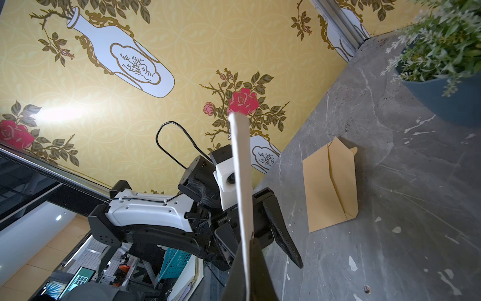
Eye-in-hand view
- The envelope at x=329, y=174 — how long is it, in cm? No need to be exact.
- 21 cm
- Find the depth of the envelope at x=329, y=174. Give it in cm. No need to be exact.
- 42 cm
